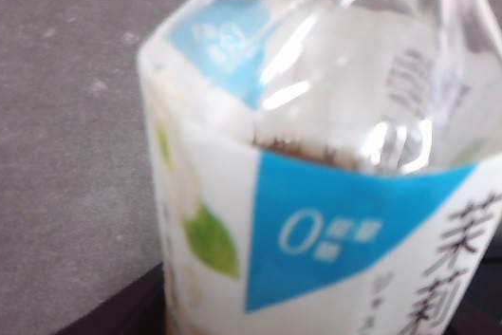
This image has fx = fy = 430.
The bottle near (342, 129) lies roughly 8.5 cm from the fingertips.
